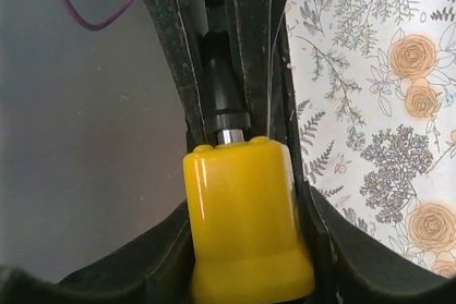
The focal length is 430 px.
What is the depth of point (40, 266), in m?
0.570
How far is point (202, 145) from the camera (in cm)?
9.9
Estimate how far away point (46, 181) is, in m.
0.583
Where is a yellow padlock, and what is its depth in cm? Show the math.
Pixel: (253, 259)
Edges: (192, 231), (297, 216)
Span in the image = sqrt((297 - 192)^2 + (231 - 216)^2) = 106 px
Real span: about 2.3 cm
Depth = focal length * real span / span in the image = 430 * 2.3 / 106 = 9.3 cm
